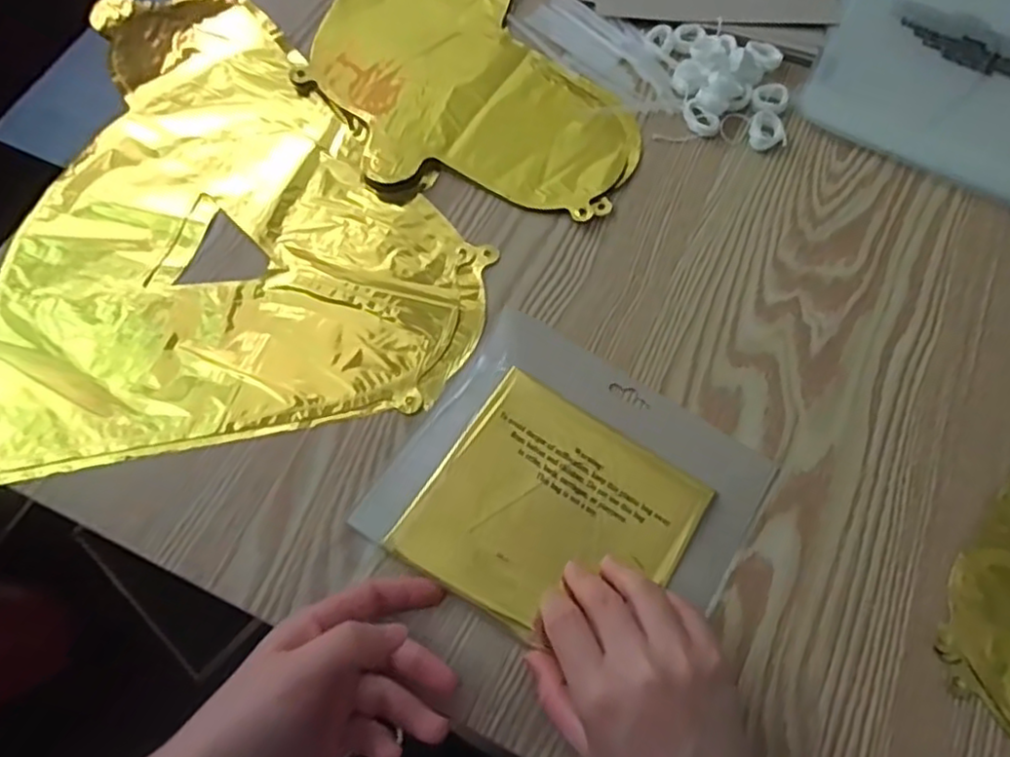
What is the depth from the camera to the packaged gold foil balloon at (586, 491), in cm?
39.1
